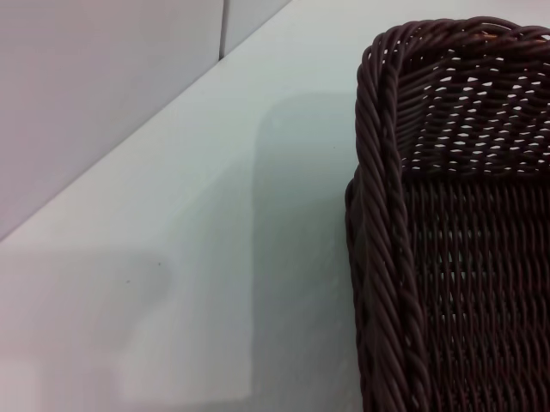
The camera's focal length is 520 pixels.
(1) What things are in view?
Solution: A dark woven basket, a white surface and a pale wall or panel are in view.
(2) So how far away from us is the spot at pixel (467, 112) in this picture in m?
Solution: 0.271 metres
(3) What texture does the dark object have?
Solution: A woven, wicker-like texture
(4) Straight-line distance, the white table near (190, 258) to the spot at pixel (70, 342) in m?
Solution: 0.070 metres
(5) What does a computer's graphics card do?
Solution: It processes and renders images for display on a screen.
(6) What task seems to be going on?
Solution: It isn't clear from the photo, as the only object in view is an empty-looking basket and nothing is being handled.
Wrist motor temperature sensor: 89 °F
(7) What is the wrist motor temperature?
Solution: The wrist motor temperature is 89 °F.
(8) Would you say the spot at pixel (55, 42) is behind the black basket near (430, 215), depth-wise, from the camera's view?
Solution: No
